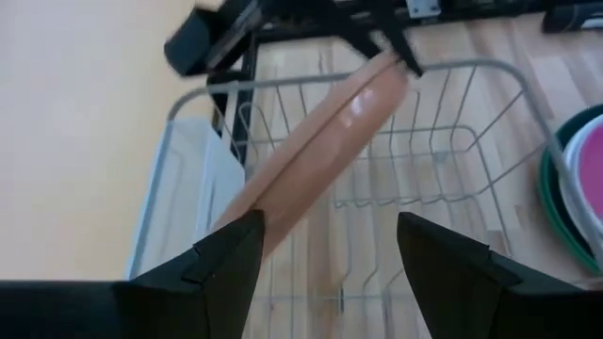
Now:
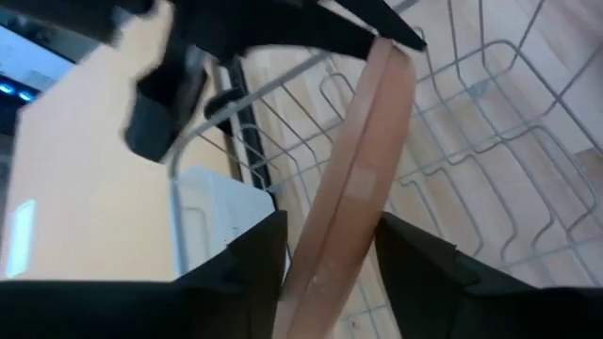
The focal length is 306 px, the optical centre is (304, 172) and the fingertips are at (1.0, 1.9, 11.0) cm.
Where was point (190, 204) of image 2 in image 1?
[177, 149]
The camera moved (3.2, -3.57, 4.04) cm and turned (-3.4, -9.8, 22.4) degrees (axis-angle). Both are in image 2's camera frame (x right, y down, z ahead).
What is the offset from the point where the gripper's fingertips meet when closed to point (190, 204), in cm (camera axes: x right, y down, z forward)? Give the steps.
In image 1: (177, 149)
Lens distortion: small
Without the rotation = (177, 149) rotated by (3.4, 9.8, -22.4) degrees = (231, 171)
Disparity in x = 231 - 190 = 41 px
Pixels from centre = 231 - 304 = -73 px
Depth = (focal length × move right - pixels from centre × move ahead) / disparity = (306 × 3.2 - (-73) × 4.04) / 41 = (979.2 - (-294.92)) / 41 = 1274.12 / 41 = 31.1 cm
Right of the camera = (x - centre x) × depth / focal length = (190 - 304) × 31.1 / 306 = -11.6 cm
Down from the camera = (y - centre y) × depth / focal length = (204 - 172) × 31.1 / 306 = 3.3 cm
Offset = (right, down, depth) - fingertips = (-11.6, 3.3, 31.1) - (1.0, 1.9, 11.0) = (-12.6, 1.4, 20.1) cm
If I closed now, would that point be between the fingertips? no
